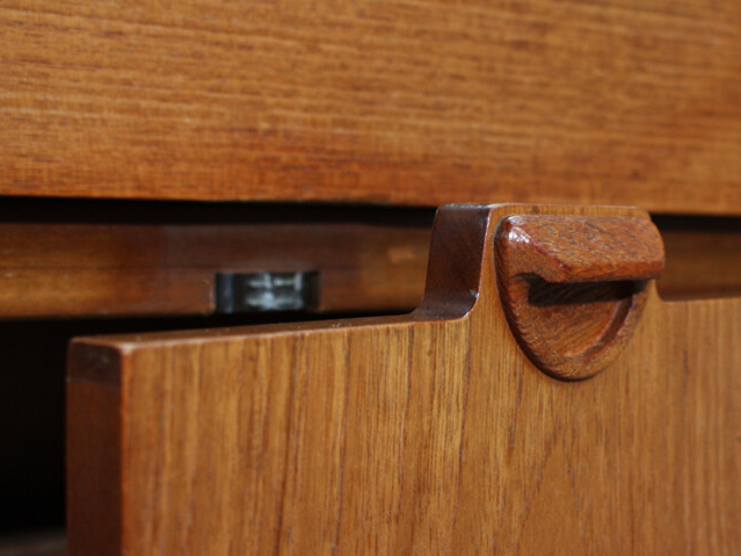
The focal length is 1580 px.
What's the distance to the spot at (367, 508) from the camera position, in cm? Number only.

47.0

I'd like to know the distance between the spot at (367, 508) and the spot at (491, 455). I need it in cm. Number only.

5.0

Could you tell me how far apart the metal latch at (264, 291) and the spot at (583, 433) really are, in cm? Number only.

14.8

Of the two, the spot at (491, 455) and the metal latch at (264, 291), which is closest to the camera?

spot at (491, 455)

